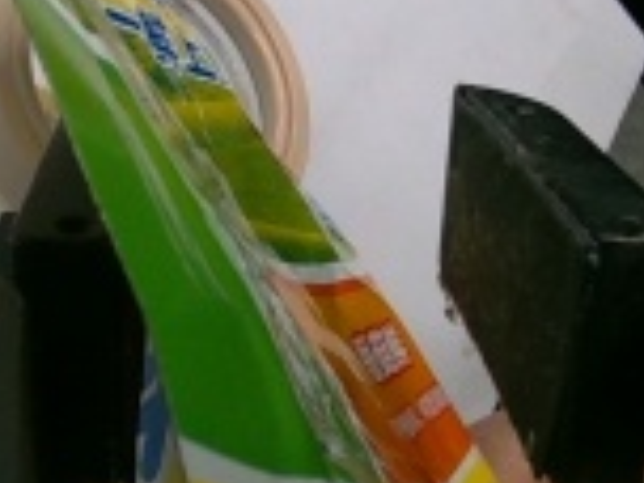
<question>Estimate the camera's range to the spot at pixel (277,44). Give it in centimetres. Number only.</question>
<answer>21.6</answer>
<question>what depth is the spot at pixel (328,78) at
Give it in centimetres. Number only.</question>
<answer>36.2</answer>
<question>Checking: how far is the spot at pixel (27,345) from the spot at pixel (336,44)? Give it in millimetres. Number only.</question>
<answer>313</answer>
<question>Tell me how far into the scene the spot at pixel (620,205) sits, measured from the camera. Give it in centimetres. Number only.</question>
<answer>8.4</answer>
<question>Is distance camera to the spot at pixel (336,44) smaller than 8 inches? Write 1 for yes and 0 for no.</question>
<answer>0</answer>
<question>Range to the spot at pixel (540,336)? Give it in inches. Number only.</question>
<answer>3.5</answer>
